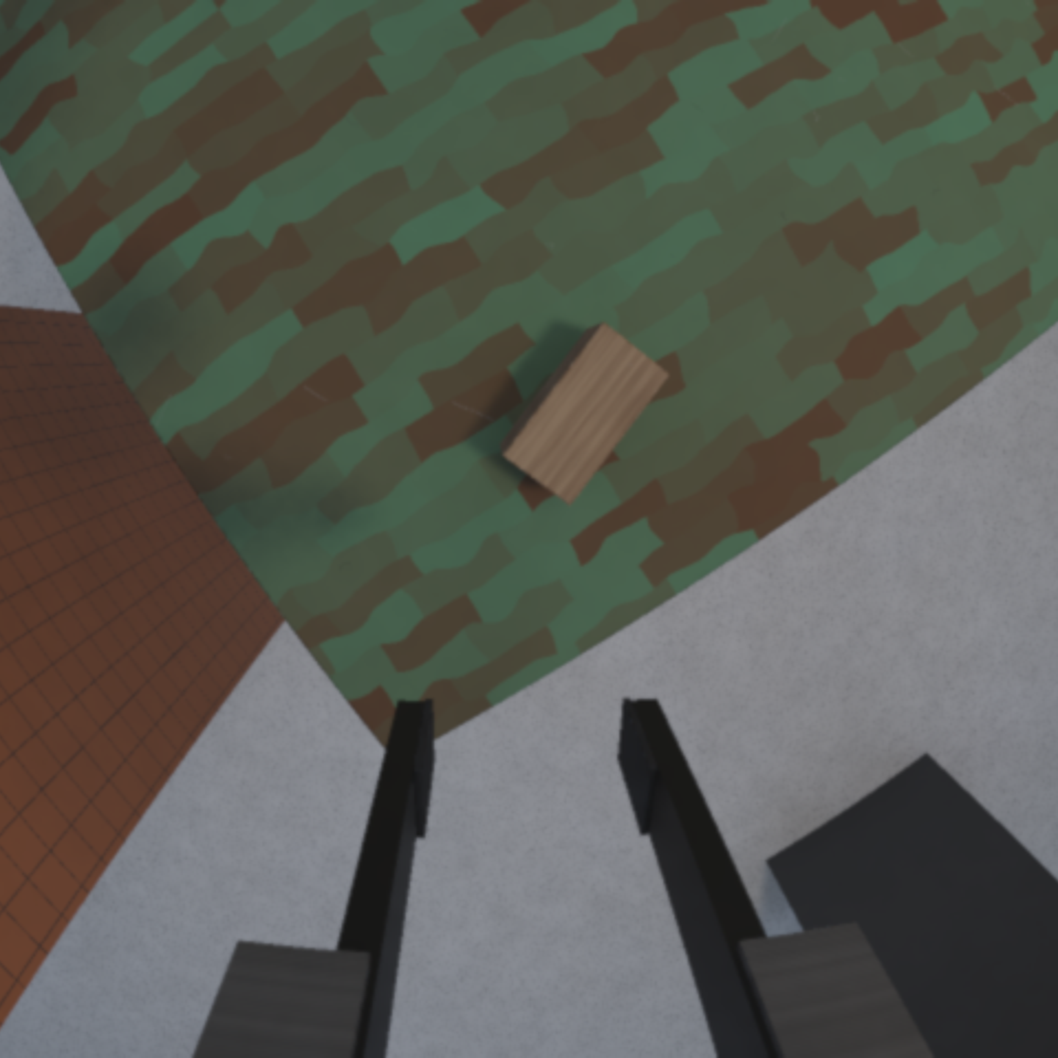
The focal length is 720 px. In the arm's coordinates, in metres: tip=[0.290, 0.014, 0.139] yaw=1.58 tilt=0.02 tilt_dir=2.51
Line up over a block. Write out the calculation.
Block: pixel (583, 411)
Where the gripper would land: (498, 514)
Offset right in the image ≈ 0.033 m
Offset up in the image ≈ 0.052 m
Image right, in the arm's axes = (cos(yaw), sin(yaw)) = (cos(1.58), sin(1.58)) = (-0.009, 1.000)
Image up, in the arm's axes = (-sin(yaw), cos(yaw)) = (-1.000, -0.009)
Move = offset right · image right + offset up · image up = 0.033 · (-0.009, 1.000) + 0.052 · (-1.000, -0.009) = (-0.052, 0.033) m
Goal = tip + move = (0.290, 0.014) + (-0.052, 0.033) = (0.238, 0.047) m
Distance to move = √((-0.052)² + 0.033²) = 0.062 m
Lined up to begin with (within 0.02 m)? 0.062 ≥ 0.02, so no
